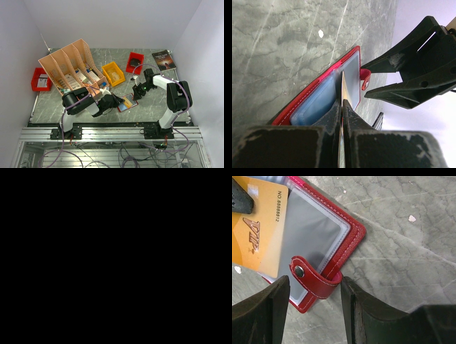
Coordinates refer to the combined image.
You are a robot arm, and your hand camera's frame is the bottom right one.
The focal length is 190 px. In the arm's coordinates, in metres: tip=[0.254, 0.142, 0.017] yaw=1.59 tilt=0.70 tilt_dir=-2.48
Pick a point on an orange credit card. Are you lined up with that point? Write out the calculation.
Orange credit card: at (257, 234)
Going straight down, the gripper lands at: (318, 277)
Gap right in the image ≈ -0.057 m
Gap up in the image ≈ 0.030 m
Image right, in the arm's axes = (cos(yaw), sin(yaw)) = (cos(1.59), sin(1.59)) = (-0.019, 1.000)
Image up, in the arm's axes = (-sin(yaw), cos(yaw)) = (-1.000, -0.019)
Move = gap right * image right + gap up * image up = -0.057 * (-0.019, 1.000) + 0.030 * (-1.000, -0.019) = (-0.029, -0.058) m
New position = tip + move = (0.254, 0.142) + (-0.029, -0.058) = (0.225, 0.084) m
Length of the move = sqrt((-0.029)^2 + (-0.058)^2) = 0.065 m
Lined up (within 0.02 m)? 0.065 >= 0.02, so no
